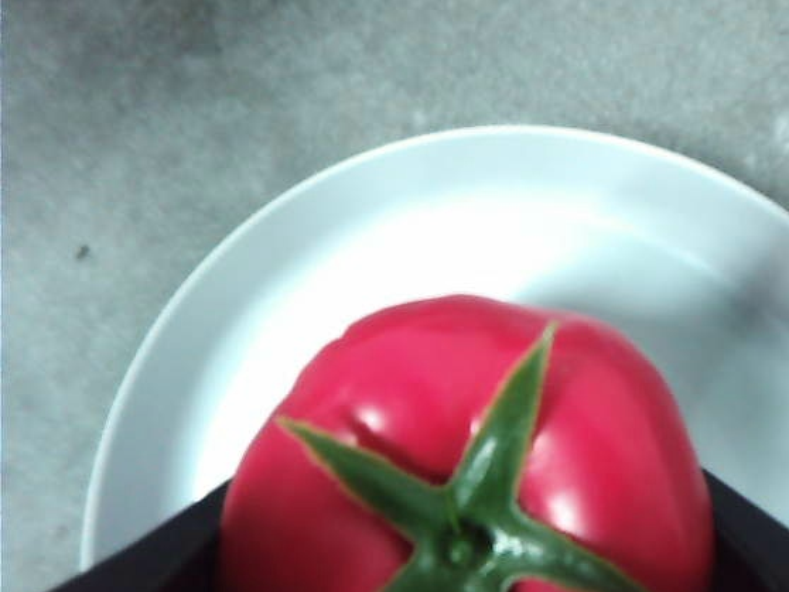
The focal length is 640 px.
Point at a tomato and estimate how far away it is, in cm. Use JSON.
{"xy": [472, 478], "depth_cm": 7.1}
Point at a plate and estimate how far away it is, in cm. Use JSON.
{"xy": [778, 349], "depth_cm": 13.5}
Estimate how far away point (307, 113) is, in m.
0.175
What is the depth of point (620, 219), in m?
0.144
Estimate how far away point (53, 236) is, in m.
0.187
